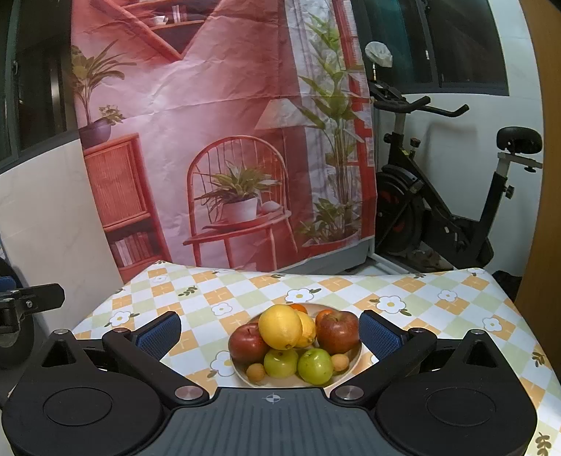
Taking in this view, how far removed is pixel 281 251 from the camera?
46.76 inches

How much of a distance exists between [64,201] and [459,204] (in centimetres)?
196.9

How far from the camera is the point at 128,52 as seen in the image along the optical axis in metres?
0.695

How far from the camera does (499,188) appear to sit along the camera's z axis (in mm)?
804

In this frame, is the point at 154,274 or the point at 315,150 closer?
the point at 154,274

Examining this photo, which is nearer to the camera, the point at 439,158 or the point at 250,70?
the point at 250,70

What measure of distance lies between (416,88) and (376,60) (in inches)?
12.10

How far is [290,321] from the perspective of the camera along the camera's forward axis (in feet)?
1.068

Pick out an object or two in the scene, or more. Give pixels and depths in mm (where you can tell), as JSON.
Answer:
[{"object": "heaped bowl", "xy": [357, 353], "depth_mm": 342}, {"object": "big yellow citrus", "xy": [280, 326], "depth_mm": 320}, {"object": "green fruits", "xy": [315, 366], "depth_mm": 308}, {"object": "oranges", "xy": [298, 307]}]

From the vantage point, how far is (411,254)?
137.9cm

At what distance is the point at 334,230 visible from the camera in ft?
4.251

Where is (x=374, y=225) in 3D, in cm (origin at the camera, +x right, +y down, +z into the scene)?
(50.3, -1.8, 140.8)

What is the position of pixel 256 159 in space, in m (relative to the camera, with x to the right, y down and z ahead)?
(-0.091, -0.265, 1.030)

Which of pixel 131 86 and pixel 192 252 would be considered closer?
pixel 131 86

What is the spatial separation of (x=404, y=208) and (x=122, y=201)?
124.6cm

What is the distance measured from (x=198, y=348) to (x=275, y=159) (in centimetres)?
81.6

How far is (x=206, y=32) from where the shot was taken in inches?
31.32

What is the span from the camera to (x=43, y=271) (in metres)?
0.948
